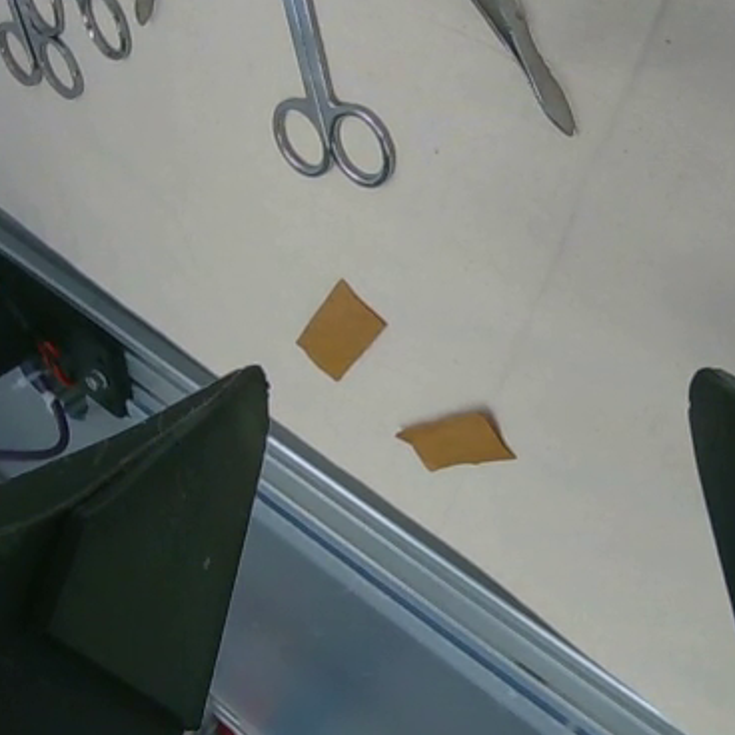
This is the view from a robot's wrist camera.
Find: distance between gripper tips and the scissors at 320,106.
0.146 meters in a straight line.
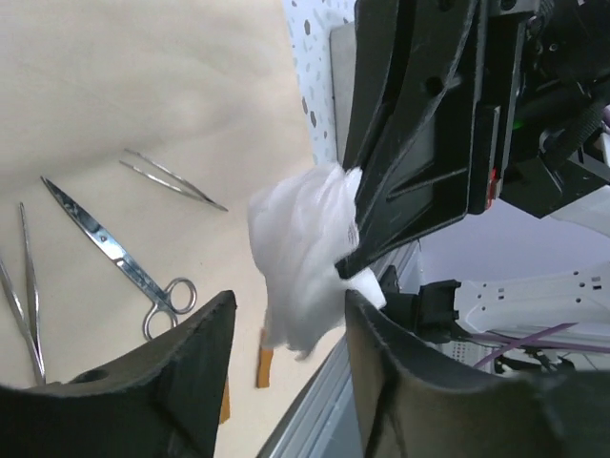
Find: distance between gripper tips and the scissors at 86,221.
0.150 meters in a straight line.
